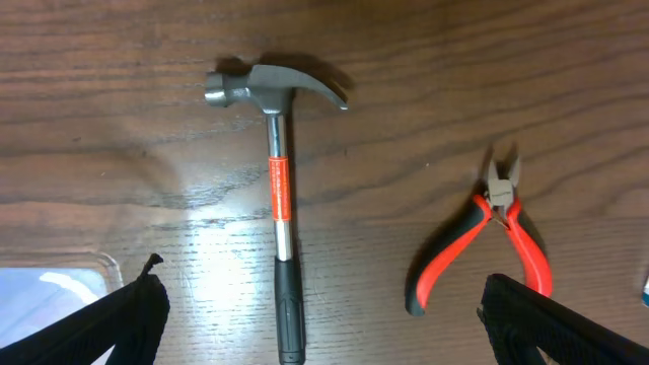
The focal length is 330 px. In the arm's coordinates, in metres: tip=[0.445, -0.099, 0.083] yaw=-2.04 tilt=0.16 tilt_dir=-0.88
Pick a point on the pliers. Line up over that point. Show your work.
Pliers: at (494, 204)
Spot straight below the gripper: (311, 198)
Offset right in the image: about 0.098 m
Offset up in the image: about -0.001 m
Image right, in the arm's axes = (cos(yaw), sin(yaw)) = (cos(-2.04), sin(-2.04)) = (-0.452, -0.892)
Image up, in the arm's axes = (-sin(yaw), cos(yaw)) = (0.892, -0.452)
Move = offset right * image right + offset up * image up = 0.098 * (-0.452, -0.892) + (-0.001) * (0.892, -0.452) = (-0.045, -0.087) m
Goal = tip + move = (0.445, -0.099) + (-0.045, -0.087) = (0.400, -0.186) m
Length of the move = sqrt((-0.045)^2 + (-0.087)^2) = 0.098 m
Lined up already (within 0.02 m)? 0.098 >= 0.02, so no
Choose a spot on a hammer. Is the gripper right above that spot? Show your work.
Hammer: at (262, 87)
Spot straight below the gripper: (311, 198)
Offset right in the image: about -0.024 m
Offset up in the image: about 0.060 m
Image right, in the arm's axes = (cos(yaw), sin(yaw)) = (cos(-2.04), sin(-2.04)) = (-0.452, -0.892)
Image up, in the arm's axes = (-sin(yaw), cos(yaw)) = (0.892, -0.452)
Move = offset right * image right + offset up * image up = -0.024 * (-0.452, -0.892) + 0.060 * (0.892, -0.452) = (0.064, -0.006) m
Goal = tip + move = (0.445, -0.099) + (0.064, -0.006) = (0.509, -0.105) m
Length of the move = sqrt(0.064^2 + (-0.006)^2) = 0.064 m
Lined up (within 0.02 m)? 0.064 >= 0.02, so no
